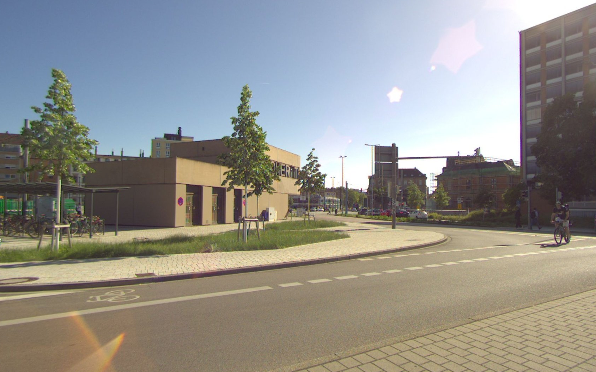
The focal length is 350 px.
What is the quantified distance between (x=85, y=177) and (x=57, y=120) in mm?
17691

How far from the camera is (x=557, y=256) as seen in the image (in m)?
9.85

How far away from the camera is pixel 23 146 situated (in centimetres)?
1104

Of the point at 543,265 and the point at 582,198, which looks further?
the point at 582,198

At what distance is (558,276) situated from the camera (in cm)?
709

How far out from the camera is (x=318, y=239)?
14795 millimetres

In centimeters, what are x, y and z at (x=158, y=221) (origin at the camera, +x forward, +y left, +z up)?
(2326, 953, -230)

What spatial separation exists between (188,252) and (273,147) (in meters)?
27.0

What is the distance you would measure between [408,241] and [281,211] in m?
25.7

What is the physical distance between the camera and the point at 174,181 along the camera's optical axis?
75.3 ft

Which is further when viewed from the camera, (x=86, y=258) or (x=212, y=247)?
(x=212, y=247)

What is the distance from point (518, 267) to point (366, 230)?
12.2 meters

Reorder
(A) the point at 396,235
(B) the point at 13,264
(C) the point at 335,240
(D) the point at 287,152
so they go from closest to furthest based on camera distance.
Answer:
(B) the point at 13,264 → (C) the point at 335,240 → (A) the point at 396,235 → (D) the point at 287,152

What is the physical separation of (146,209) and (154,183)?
1845mm

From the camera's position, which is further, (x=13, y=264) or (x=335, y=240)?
(x=335, y=240)

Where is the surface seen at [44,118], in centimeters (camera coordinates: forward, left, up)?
(1095, 817, 208)

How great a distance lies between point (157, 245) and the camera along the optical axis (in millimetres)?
12358

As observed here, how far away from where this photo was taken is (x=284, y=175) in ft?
129

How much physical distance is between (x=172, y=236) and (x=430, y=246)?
1133 centimetres

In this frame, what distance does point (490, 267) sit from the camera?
8.14 metres

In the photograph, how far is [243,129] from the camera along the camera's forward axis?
526 inches

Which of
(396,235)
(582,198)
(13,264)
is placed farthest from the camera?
(582,198)

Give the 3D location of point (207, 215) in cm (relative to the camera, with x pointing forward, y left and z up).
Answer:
(2607, 690, -212)
